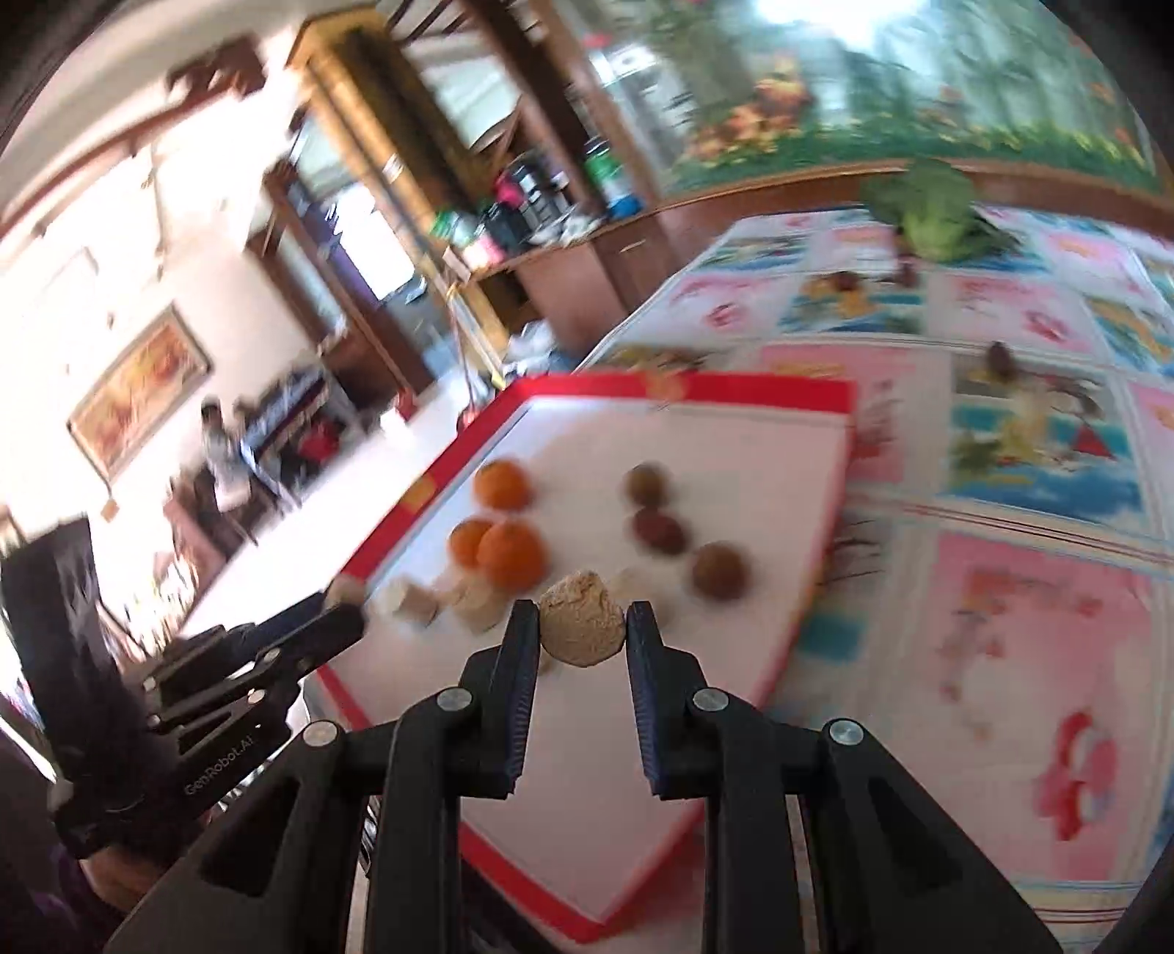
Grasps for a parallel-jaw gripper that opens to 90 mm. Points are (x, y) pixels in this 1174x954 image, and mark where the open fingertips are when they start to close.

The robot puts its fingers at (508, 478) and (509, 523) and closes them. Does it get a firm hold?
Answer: Yes

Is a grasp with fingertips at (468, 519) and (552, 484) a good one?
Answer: Yes

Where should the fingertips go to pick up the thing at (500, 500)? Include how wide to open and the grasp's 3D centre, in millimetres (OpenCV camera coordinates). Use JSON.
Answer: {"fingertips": [[459, 522], [560, 470]], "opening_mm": 73, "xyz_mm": [-46, 0, 280]}

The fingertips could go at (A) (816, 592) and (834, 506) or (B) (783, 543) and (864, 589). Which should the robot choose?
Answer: B

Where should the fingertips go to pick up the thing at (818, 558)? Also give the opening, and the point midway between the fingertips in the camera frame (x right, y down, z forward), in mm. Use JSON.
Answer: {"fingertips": [[796, 551], [853, 564]], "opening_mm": 26, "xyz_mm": [99, 25, 164]}

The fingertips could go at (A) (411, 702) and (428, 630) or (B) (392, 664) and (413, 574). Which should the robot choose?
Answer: B

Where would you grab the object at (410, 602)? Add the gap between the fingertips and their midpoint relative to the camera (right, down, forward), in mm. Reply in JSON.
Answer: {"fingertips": [[390, 642], [442, 580]], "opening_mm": 48, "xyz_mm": [-95, 66, 241]}

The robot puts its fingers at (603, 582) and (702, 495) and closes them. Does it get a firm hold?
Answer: Yes

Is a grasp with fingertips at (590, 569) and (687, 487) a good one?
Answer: No

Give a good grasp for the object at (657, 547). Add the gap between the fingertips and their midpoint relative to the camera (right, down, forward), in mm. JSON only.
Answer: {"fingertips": [[641, 575], [679, 513]], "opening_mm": 39, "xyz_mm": [37, 22, 209]}

